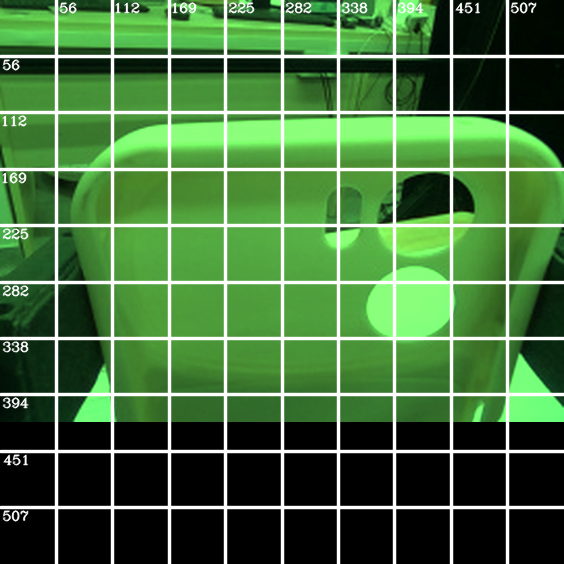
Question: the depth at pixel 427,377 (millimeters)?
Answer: 91 millimetres

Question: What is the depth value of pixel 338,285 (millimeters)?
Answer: 82 millimetres

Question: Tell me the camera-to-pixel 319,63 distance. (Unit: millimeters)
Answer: 1193 millimetres

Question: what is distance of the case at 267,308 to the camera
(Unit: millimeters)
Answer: 82 millimetres

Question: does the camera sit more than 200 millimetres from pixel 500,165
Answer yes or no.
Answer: No

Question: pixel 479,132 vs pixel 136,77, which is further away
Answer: Pixel 136,77

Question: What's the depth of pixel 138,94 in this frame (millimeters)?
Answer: 1368 millimetres

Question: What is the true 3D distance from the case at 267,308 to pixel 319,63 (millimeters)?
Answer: 1187 millimetres

